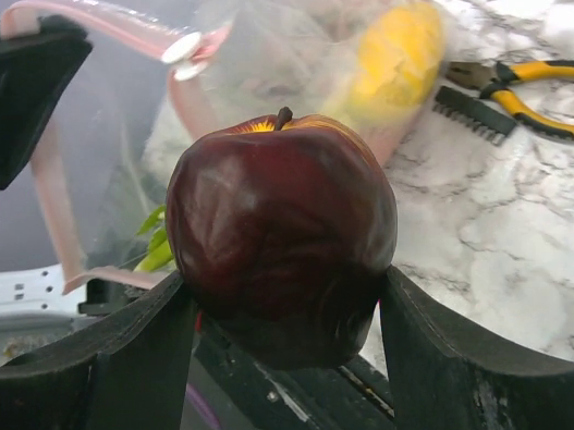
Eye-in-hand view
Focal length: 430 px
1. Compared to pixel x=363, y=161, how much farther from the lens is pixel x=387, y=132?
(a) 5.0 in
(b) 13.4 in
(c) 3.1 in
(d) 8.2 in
d
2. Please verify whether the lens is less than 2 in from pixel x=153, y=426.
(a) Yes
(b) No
b
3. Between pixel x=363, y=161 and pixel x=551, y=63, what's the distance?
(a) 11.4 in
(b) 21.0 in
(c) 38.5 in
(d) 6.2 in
a
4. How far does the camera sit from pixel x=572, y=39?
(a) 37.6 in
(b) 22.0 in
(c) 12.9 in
c
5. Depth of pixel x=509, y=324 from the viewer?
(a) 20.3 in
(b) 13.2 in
b
